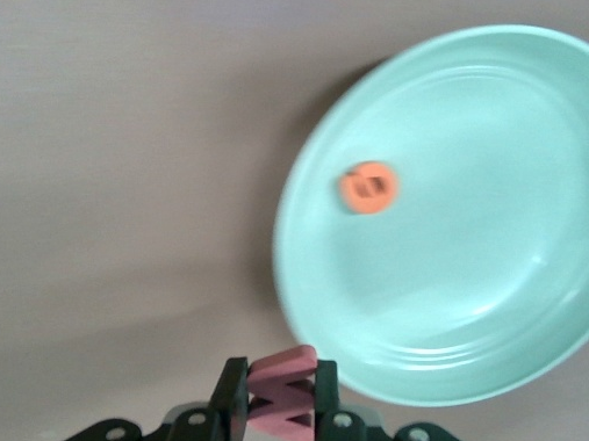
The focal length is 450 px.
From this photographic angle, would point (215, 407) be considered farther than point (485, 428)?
No

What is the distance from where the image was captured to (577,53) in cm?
19.1

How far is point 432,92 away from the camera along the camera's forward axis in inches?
8.17

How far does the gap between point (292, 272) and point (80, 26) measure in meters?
0.138

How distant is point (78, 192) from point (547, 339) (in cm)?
26.4

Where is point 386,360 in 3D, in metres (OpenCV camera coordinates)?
(0.052, 0.079, 0.250)

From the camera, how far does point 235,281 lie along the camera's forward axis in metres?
0.234

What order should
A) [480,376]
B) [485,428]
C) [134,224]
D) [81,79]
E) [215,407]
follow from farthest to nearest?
[485,428], [480,376], [134,224], [81,79], [215,407]

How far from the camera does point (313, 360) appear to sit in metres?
0.149

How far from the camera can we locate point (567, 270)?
9.85 inches

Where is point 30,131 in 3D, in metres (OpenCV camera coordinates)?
(-0.114, -0.038, 0.197)

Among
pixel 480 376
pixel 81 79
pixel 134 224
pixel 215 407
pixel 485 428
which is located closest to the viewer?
pixel 215 407

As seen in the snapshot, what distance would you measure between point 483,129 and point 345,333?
0.416 ft

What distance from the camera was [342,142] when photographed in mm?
207

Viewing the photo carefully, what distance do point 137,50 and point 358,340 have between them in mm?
178

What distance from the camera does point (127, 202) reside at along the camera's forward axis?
213 millimetres

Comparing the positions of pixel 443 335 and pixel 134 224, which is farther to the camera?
pixel 443 335

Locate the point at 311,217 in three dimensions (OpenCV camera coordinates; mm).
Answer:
(9, -1, 216)

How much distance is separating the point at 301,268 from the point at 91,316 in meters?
0.109

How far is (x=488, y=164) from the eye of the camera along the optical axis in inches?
8.92

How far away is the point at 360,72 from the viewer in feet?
0.680

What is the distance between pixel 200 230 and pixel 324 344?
0.086 meters

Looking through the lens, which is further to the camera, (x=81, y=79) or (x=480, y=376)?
(x=480, y=376)
